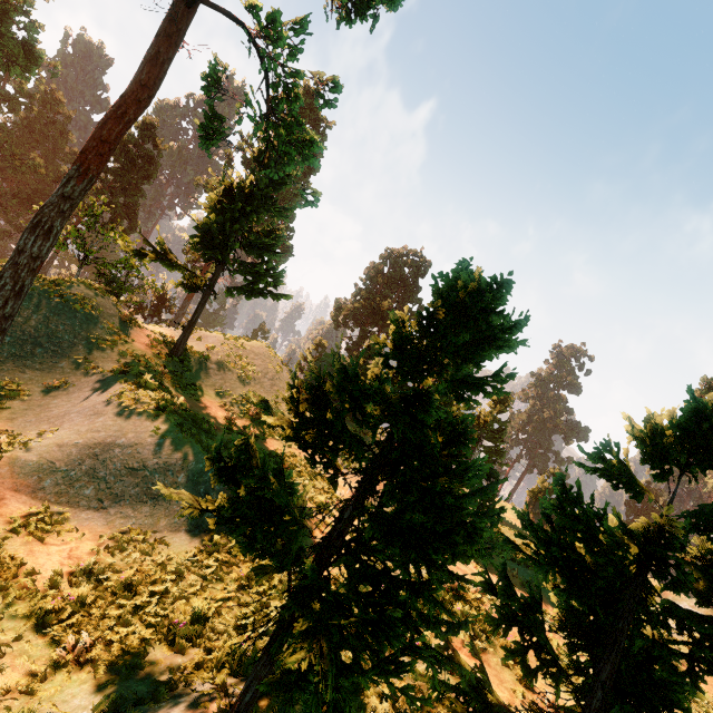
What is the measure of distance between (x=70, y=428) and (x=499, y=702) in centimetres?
1164

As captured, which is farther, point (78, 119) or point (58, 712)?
point (78, 119)

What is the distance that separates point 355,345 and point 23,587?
35392 millimetres

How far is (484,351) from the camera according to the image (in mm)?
3613

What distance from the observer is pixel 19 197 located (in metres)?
43.3

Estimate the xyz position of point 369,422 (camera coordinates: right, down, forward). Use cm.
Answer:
(13, 69, 374)

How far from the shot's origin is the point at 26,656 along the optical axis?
5.40 metres

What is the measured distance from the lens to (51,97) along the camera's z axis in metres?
50.3

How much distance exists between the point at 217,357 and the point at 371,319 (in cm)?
2466

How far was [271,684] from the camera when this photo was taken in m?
2.85

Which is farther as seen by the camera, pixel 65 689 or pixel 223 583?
pixel 223 583

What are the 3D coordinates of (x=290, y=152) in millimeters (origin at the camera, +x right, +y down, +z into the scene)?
(-1964, -6057, 10562)

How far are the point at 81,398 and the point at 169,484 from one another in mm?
5142

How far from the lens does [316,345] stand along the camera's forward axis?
150 feet

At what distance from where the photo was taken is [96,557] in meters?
7.55

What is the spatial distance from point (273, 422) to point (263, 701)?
4.34m

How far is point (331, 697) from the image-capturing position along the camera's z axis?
2.40 meters

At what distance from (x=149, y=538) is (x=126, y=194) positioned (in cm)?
4328

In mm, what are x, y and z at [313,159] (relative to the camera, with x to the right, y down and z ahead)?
(-1307, -5994, 10867)

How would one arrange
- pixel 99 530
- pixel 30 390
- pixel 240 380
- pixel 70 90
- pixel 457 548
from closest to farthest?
1. pixel 457 548
2. pixel 99 530
3. pixel 30 390
4. pixel 240 380
5. pixel 70 90

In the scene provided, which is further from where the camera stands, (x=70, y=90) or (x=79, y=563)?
(x=70, y=90)

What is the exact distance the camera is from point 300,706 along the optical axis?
15.9ft

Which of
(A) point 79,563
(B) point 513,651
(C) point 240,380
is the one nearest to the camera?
(B) point 513,651
